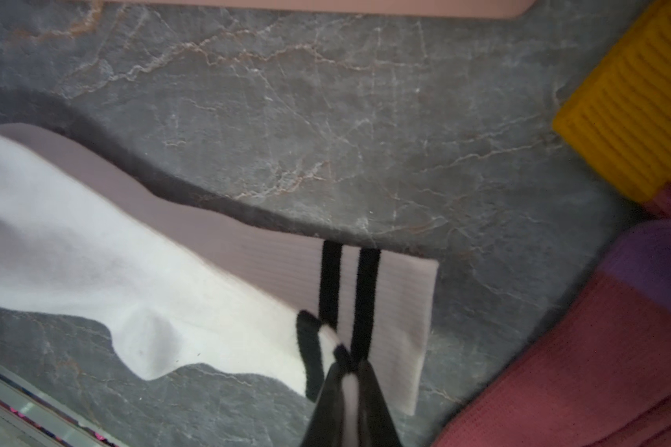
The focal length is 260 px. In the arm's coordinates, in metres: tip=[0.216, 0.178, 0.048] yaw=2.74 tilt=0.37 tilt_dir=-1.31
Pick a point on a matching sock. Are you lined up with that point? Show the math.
Matching sock: pixel (397, 286)
Spot straight below the gripper: (365, 328)
Error right in the image ≈ 0.014 m
Error up in the image ≈ 0.021 m
Image right, in the arm's axes = (cos(yaw), sin(yaw)) = (cos(2.74), sin(2.74)) = (-0.920, 0.391)
Image up, in the arm's axes = (-sin(yaw), cos(yaw)) = (-0.391, -0.920)
Move = error right × image right + error up × image up = 0.014 × (-0.920, 0.391) + 0.021 × (-0.391, -0.920) = (-0.021, -0.014) m
Goal = tip + move = (0.216, 0.178) + (-0.021, -0.014) = (0.195, 0.164) m
Length of the move = √((-0.021)² + (-0.014)²) = 0.025 m
Lined up (within 0.02 m)? 0.025 ≥ 0.02, so no
